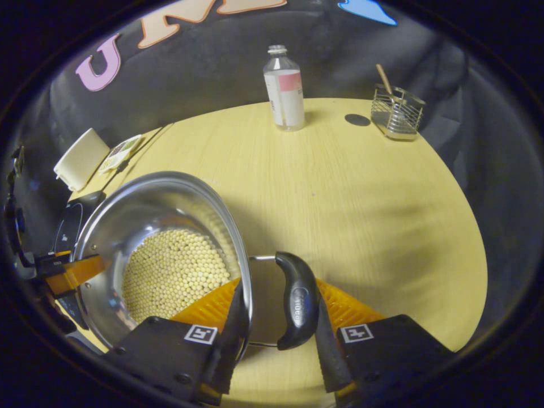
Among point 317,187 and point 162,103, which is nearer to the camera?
point 317,187

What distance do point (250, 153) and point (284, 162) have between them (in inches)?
2.60

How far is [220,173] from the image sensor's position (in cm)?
27.7

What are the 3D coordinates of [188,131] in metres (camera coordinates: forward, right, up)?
(0.399, -0.215, 0.211)

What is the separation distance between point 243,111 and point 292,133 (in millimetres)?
189

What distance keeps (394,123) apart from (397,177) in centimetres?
11.9

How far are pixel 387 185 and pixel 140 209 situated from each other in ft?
1.088

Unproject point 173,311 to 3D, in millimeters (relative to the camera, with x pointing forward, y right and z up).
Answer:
(150, -114, -138)

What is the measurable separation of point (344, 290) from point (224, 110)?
0.527 m

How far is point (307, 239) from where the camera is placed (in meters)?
0.189

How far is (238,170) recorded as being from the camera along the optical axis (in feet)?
0.895

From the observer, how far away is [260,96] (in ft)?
1.331

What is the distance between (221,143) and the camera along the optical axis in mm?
330

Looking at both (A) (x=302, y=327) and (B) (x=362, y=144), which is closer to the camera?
(A) (x=302, y=327)

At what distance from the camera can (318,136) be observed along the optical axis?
11.54 inches

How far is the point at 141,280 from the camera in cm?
17.9

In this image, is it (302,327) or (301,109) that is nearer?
(302,327)

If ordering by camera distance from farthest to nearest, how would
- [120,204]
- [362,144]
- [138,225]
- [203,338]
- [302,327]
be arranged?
1. [362,144]
2. [138,225]
3. [120,204]
4. [302,327]
5. [203,338]

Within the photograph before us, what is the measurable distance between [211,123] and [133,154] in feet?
0.869

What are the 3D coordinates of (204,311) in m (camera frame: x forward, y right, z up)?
(0.082, -0.039, -0.070)

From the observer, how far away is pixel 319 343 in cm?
6.5

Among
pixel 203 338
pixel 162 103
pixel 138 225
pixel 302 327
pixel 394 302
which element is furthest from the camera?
pixel 162 103

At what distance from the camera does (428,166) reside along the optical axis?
0.214 m
